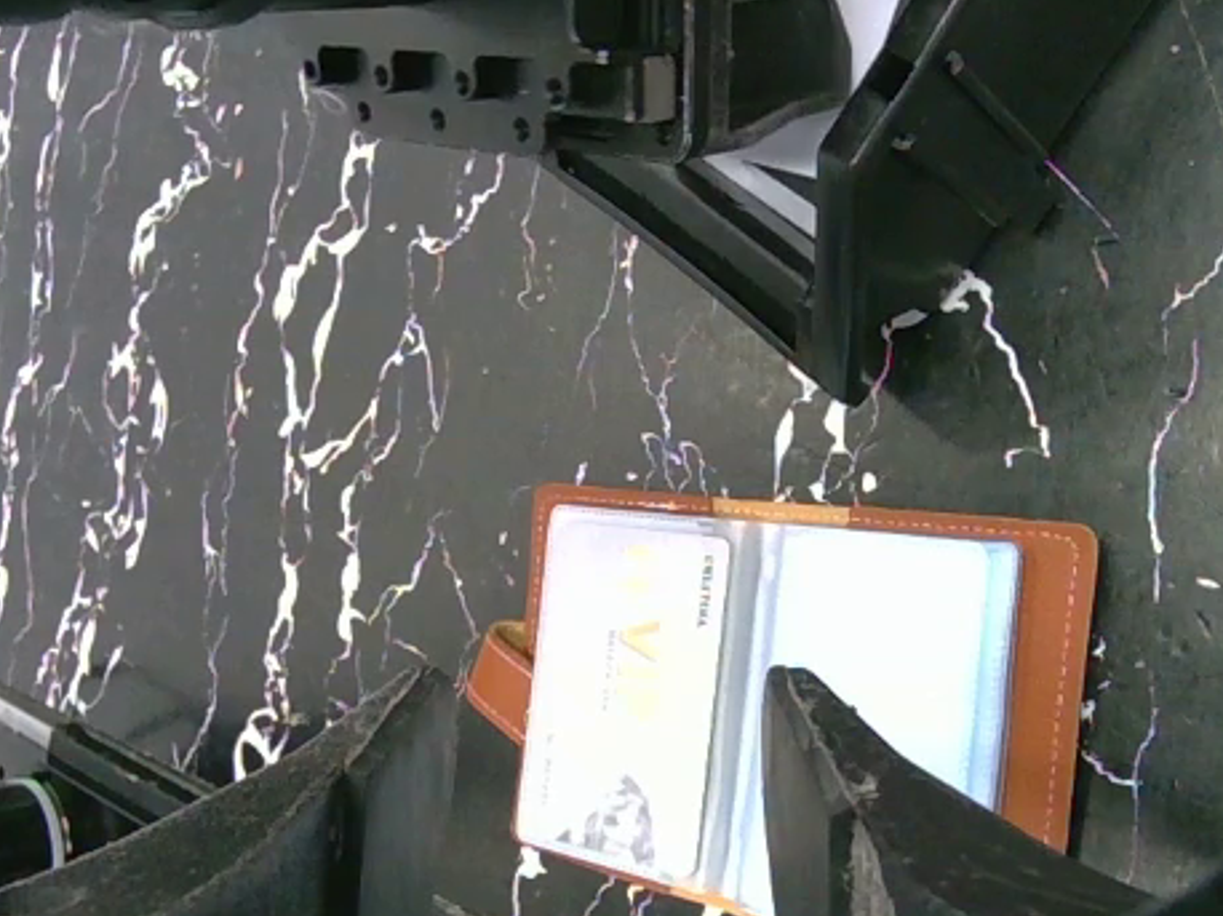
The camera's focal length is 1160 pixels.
In real life, the white VIP card is about 9.2 cm long.
